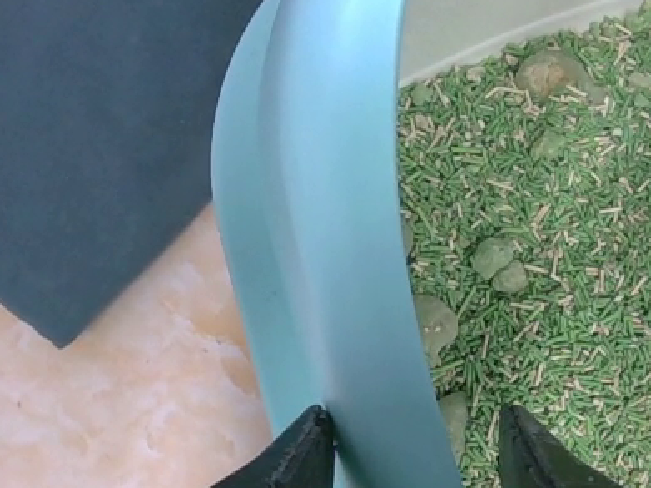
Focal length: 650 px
<question>How far ahead of the fingertips, along the gripper's axis, is the dark blue-grey sheet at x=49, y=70?</question>
<answer>Roughly 0.142m.</answer>
<question>How much does the wrist need to advance for the fingertips to be even with the litter box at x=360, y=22?</question>
<answer>Roughly 0.024m.</answer>
<question>Estimate how far the dark blue-grey sheet sits to the left or right of the gripper tips.</question>
<answer>Left 0.135m.</answer>
<question>Determine the left-right offset of the litter box from the fingertips.</question>
<answer>Left 0.010m.</answer>
